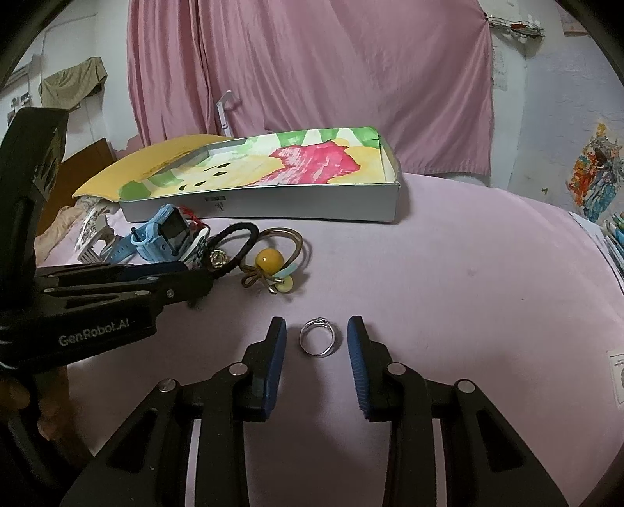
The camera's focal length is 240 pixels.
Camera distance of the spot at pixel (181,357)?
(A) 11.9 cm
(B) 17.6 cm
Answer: A
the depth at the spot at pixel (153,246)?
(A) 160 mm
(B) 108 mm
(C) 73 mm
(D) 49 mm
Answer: A
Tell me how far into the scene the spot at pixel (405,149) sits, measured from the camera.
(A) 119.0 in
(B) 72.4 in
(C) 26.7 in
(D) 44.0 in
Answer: D
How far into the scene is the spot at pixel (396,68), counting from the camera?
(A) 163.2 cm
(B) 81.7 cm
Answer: B
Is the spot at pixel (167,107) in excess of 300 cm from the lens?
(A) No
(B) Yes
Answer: A
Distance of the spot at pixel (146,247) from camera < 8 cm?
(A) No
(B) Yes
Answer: A
